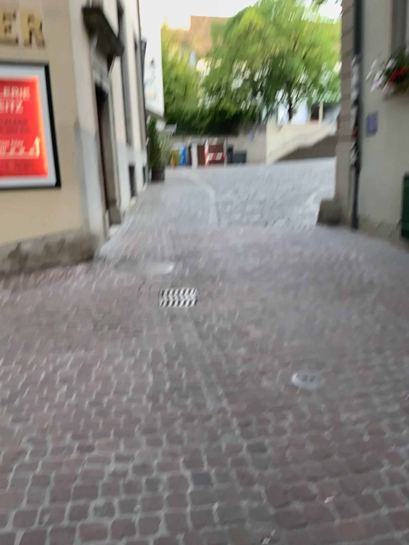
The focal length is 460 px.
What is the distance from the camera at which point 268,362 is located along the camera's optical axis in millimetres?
3121

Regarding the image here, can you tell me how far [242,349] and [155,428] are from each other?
1111 mm

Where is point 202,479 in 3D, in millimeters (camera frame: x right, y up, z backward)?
(-13, -925, -2029)

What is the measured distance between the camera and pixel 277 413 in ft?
8.27

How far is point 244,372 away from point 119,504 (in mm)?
1302

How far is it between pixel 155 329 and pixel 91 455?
1.61 m

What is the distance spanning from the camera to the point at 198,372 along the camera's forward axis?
9.84 ft

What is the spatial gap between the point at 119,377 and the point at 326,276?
2.79 metres

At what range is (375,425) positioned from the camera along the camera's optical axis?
238 cm

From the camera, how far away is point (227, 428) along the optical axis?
240 centimetres

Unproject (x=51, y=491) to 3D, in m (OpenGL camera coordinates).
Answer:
(-0.65, -0.94, -1.94)

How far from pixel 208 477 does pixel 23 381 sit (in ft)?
4.68

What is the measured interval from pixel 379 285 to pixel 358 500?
3.02 meters

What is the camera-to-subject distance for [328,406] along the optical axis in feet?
8.41

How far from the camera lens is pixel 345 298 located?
428cm

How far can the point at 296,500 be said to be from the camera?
6.27 ft

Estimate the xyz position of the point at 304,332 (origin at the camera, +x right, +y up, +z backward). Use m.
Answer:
(0.78, -0.48, -3.58)

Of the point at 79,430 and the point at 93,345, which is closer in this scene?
the point at 79,430

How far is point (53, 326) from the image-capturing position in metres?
3.81
